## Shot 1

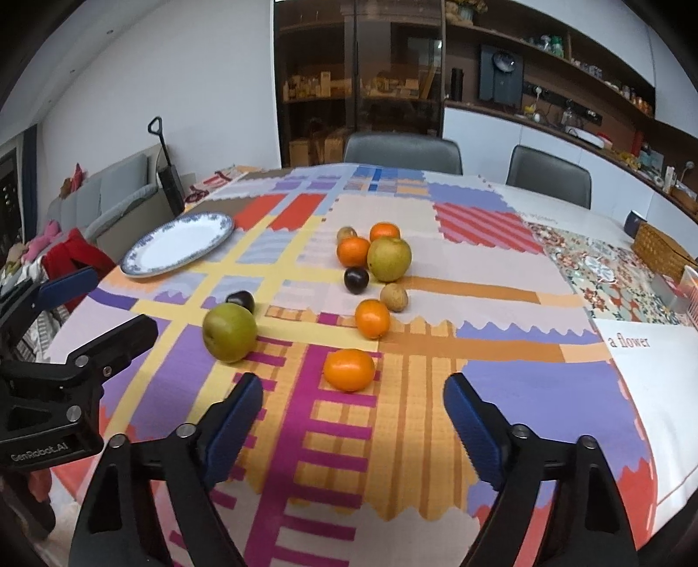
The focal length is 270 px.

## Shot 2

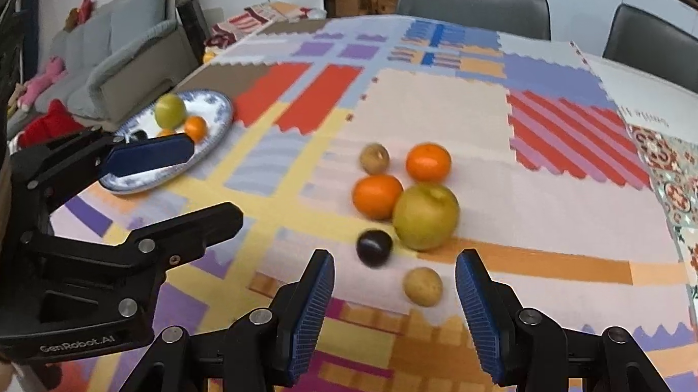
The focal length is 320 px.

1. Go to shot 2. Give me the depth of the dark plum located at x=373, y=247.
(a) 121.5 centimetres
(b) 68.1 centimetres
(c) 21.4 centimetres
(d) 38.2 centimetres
c
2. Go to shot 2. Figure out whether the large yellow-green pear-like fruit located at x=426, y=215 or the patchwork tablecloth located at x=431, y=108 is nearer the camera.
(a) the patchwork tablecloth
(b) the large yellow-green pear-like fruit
b
